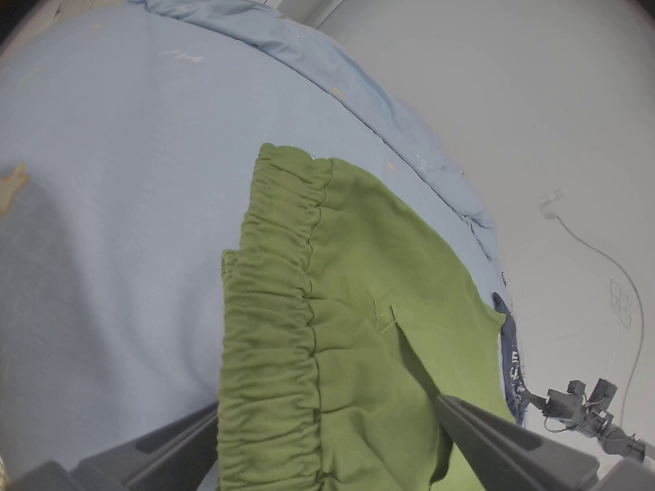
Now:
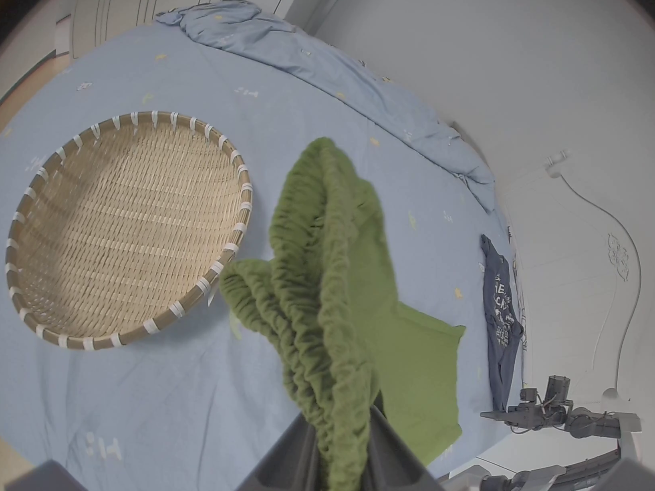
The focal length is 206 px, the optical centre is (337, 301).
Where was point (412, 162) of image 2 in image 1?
[429, 201]
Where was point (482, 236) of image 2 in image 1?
[494, 295]
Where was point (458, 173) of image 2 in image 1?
[465, 215]
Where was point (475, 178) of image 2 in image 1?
[480, 221]
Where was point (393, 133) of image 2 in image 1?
[404, 158]
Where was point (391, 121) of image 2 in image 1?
[401, 142]
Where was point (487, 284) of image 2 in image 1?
[505, 358]
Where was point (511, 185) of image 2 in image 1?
[502, 226]
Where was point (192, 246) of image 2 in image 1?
out of view
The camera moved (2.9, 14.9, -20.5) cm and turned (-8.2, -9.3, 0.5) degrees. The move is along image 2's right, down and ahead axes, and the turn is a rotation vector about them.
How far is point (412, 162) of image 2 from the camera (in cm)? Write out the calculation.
In image 1: (429, 201)
Lens distortion: too large to triangulate
Depth by eye ≈ 53.1 cm
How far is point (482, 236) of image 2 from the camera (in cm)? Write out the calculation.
In image 1: (494, 295)
Lens distortion: too large to triangulate
Depth by eye ≈ 67.1 cm
